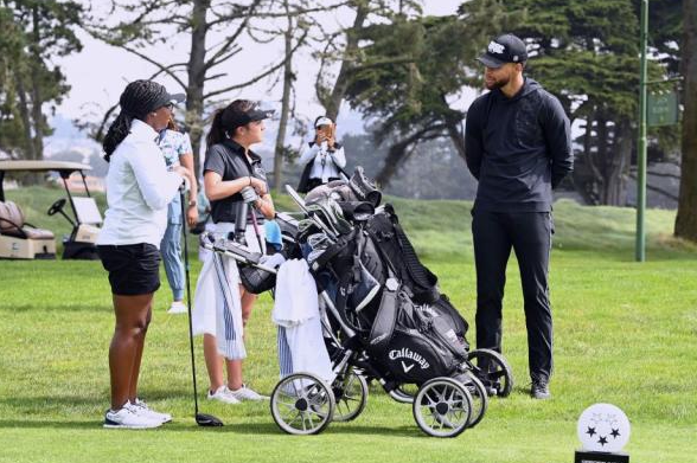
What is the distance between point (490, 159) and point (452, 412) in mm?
2075

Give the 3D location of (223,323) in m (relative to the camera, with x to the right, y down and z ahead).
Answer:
(-0.72, 0.53, 8.67)

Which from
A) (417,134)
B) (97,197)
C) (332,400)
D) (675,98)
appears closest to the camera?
(332,400)

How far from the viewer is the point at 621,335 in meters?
12.3

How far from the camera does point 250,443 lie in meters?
7.14

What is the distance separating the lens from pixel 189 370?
10.4m

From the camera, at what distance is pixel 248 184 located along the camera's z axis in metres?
8.57

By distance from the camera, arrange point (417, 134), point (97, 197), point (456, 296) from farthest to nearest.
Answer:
point (417, 134) > point (97, 197) > point (456, 296)

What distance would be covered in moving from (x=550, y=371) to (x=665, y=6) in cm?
4260

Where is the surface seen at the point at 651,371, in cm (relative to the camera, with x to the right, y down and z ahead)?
(206, 95, 1024)

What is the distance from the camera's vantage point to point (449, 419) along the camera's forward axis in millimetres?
7485

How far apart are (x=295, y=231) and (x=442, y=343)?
105 centimetres

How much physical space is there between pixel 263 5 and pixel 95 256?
12.4m

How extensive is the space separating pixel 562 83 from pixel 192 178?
37.3 metres

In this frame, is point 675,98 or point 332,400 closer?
point 332,400

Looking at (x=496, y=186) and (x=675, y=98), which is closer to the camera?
(x=496, y=186)

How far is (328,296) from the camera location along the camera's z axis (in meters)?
7.90

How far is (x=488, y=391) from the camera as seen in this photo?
876 cm

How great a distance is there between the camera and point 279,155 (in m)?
42.7

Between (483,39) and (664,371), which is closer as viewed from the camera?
(664,371)

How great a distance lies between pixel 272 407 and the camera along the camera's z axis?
7.60m

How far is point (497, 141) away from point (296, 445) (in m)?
2.73

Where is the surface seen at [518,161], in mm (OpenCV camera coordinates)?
(1012, -416, 8943)
